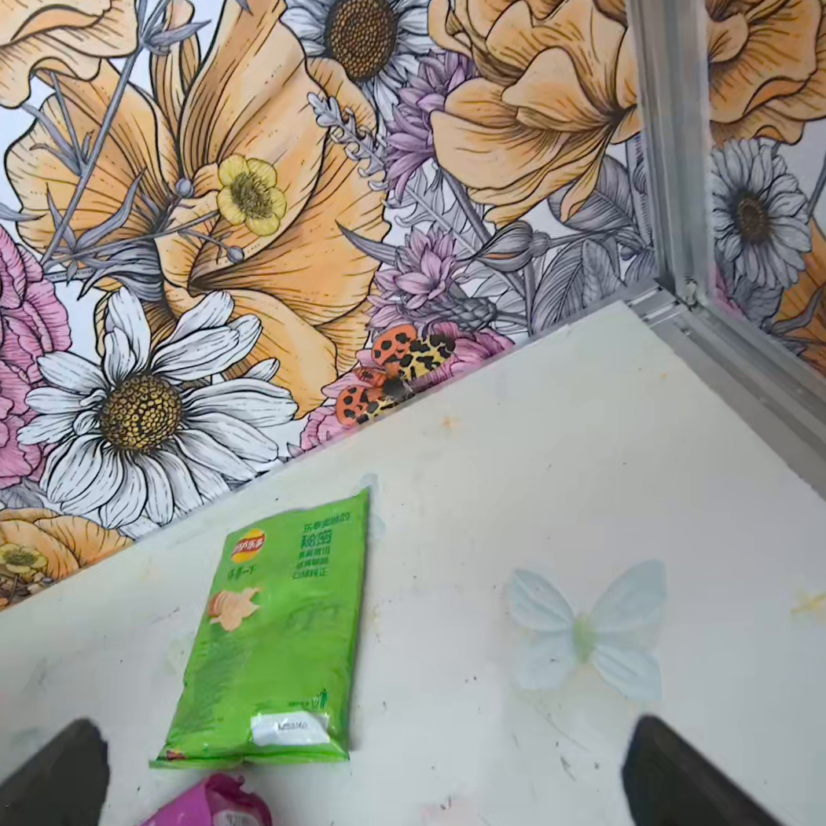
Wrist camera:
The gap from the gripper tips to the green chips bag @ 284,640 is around 35.8 centimetres.
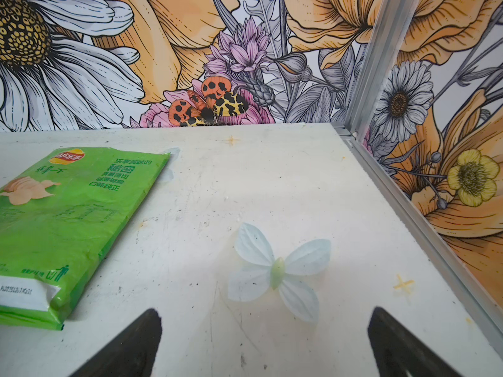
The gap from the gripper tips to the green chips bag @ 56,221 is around 24.1 centimetres.
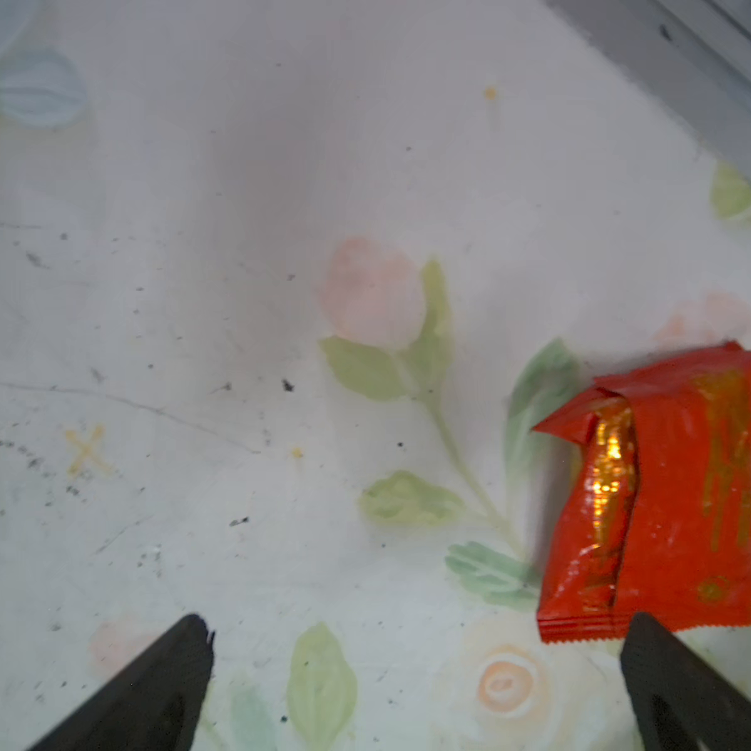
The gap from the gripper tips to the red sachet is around 9.8 centimetres.
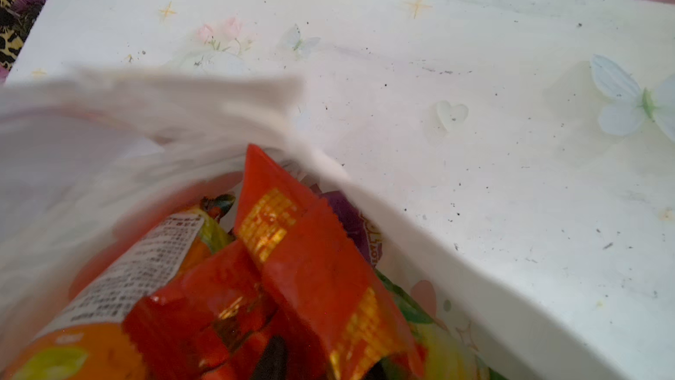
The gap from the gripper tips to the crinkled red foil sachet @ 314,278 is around 3.0 centimetres.
